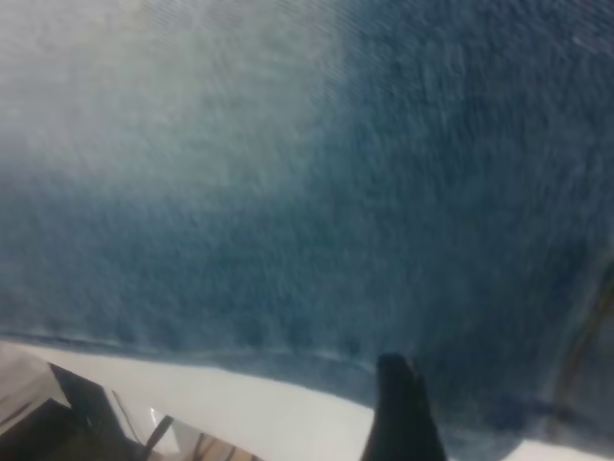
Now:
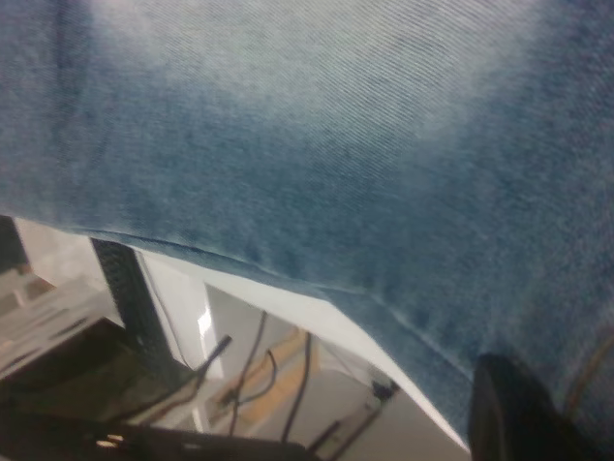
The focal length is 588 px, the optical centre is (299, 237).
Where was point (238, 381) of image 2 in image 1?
[194, 456]
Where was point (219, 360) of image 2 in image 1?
[173, 434]
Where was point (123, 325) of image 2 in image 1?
[69, 406]
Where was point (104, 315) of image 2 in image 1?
[50, 396]
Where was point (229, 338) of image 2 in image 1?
[171, 416]
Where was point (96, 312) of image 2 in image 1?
[40, 395]
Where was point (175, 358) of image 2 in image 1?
[128, 437]
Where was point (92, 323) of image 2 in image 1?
[39, 406]
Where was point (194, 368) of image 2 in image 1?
[145, 445]
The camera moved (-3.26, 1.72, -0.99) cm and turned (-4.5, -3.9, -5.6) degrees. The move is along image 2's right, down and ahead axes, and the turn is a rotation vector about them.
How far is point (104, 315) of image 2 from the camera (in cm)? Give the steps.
In image 1: (50, 396)
Lens distortion: small
Corrected for the turn = (50, 396) rotated by (4.5, 3.9, 5.6) degrees = (88, 322)
Disparity in x = 88 - 104 = -16 px
Pixels from centre = 88 - 299 = -211 px
Depth = (focal length * move right - pixels from centre * move ahead) / disparity = (588 * (-3.26) - (-211) * (-0.99)) / (-16) = (-1916.88 - 208.89) / (-16) = -2125.77 / (-16) = 132.9 cm
